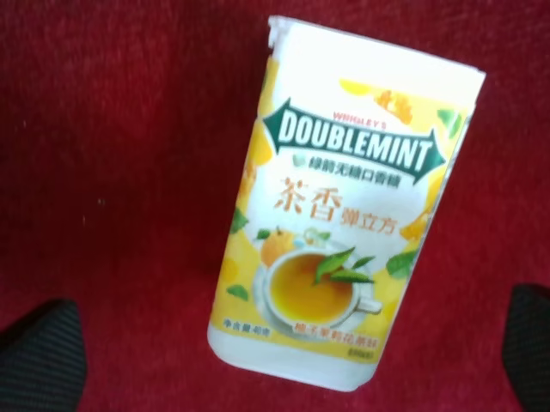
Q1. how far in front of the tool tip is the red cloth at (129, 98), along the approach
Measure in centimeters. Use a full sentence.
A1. The along-axis distance from the fingertips to the red cloth at (129, 98) works out to 4.4 cm.

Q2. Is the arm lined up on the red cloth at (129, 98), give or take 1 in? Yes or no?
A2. No

